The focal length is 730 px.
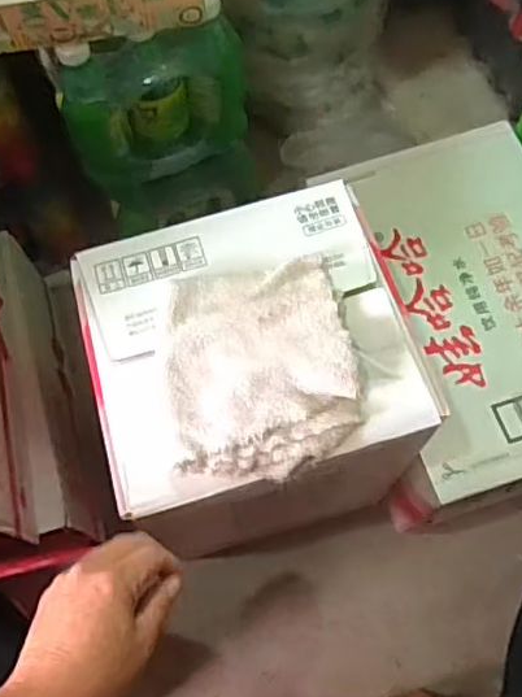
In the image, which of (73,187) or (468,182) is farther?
(73,187)

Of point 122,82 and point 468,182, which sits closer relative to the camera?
point 122,82

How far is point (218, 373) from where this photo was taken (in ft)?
1.838

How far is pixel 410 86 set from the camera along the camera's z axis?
4.120 feet

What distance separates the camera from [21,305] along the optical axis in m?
0.838

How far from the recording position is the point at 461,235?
0.827m

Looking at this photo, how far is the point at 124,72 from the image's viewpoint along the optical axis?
70.1cm

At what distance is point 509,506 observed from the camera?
92.6 cm

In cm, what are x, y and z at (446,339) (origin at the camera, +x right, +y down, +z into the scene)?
(19.5, -1.0, 78.0)

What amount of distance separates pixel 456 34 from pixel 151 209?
0.670m

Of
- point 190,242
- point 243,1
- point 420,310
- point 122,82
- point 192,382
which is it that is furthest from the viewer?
point 243,1

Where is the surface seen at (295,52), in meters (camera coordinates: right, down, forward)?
(0.048, -0.415, 1.001)

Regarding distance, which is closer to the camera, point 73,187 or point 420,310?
point 420,310

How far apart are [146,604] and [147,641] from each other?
22 mm

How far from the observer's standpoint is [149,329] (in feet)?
1.930

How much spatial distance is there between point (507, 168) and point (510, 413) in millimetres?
310

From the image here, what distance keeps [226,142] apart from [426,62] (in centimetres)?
59.4

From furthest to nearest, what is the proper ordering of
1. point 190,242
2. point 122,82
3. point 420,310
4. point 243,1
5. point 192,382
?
point 243,1 → point 420,310 → point 122,82 → point 190,242 → point 192,382

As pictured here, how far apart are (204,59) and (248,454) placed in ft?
1.385

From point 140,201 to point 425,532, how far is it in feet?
1.804

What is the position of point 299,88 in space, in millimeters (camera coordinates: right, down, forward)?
(57, -386, 1063)

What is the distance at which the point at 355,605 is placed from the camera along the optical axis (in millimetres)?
911

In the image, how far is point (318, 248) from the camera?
0.629 meters
